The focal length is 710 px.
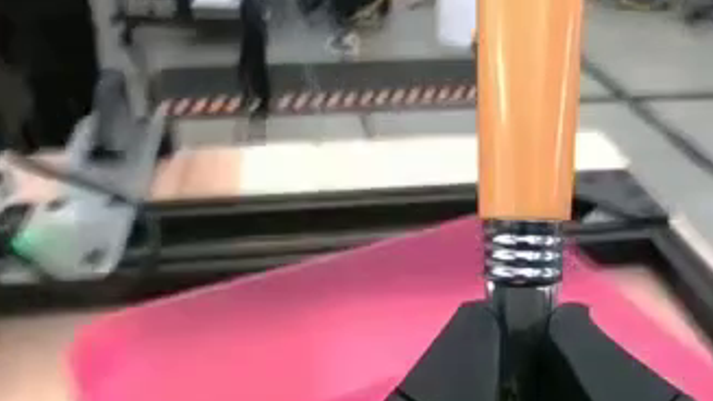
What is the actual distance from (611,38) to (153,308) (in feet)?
11.600

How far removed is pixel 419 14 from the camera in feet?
11.851

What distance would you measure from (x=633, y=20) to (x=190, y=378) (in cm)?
392.1

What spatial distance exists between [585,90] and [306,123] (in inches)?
46.59

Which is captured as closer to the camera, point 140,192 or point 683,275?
point 683,275

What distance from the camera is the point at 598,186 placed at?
40.9 cm

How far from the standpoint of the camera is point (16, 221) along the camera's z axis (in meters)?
0.364

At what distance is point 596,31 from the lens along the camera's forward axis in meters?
3.523

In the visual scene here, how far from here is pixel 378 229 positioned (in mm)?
396

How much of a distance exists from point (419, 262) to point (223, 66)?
2.665m

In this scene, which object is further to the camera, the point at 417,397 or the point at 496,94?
the point at 496,94

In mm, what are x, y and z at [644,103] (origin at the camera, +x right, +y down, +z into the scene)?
(1133, -383, 2666)

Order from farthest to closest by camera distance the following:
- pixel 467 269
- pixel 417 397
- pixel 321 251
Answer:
pixel 321 251 → pixel 467 269 → pixel 417 397

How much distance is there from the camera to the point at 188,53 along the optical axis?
3.022m

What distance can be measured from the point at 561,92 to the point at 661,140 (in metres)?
2.497

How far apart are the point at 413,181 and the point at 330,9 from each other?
3112mm

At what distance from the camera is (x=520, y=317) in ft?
0.347

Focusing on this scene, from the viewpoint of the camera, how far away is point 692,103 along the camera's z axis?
8.712ft

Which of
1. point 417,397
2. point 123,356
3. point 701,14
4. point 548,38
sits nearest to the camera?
point 417,397

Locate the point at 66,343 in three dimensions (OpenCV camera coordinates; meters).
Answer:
(-0.129, 0.065, 0.335)

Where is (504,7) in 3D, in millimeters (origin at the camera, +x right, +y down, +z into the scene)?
(23, -30, 109)

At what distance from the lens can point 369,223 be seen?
397 mm
